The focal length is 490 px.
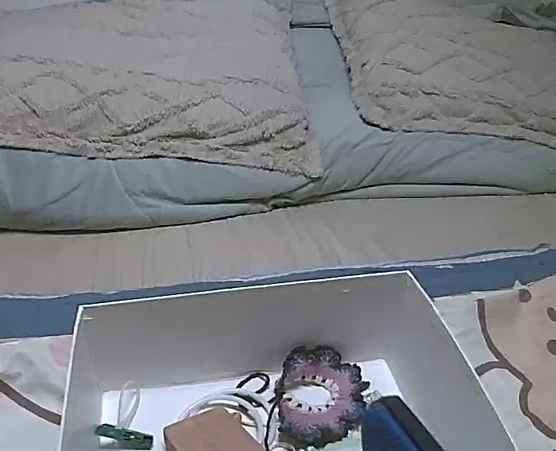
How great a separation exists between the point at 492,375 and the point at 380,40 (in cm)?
67.1

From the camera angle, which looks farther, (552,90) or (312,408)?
(552,90)

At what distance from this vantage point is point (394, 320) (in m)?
0.481

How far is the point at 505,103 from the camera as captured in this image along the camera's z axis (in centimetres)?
89.0

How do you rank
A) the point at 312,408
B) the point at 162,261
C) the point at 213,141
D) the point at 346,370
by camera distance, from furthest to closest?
the point at 213,141 → the point at 162,261 → the point at 346,370 → the point at 312,408

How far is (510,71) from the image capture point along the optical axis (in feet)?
3.035

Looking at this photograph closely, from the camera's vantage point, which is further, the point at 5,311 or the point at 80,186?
the point at 80,186

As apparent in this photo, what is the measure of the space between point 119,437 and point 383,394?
0.262 meters

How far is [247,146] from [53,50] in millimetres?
375

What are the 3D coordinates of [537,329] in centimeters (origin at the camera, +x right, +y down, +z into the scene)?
(34.2, 12.2, 55.9)

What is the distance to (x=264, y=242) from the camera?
2.349 ft

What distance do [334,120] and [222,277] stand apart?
14.87 inches

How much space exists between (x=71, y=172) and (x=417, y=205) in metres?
0.577

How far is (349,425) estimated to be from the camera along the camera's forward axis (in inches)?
16.66

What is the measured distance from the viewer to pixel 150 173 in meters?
0.729

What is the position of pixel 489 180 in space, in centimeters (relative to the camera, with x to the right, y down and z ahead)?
(41.3, -9.1, 88.1)

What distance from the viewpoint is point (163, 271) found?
0.638 meters

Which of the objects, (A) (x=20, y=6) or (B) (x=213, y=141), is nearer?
(B) (x=213, y=141)

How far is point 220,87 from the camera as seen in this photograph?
790 millimetres

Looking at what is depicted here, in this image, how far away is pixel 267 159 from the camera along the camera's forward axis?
30.69 inches

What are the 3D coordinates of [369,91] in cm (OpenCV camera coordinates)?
(17.9, -24.9, 88.6)

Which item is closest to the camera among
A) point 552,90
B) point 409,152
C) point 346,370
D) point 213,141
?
point 346,370

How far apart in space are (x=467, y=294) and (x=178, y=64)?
0.588 m
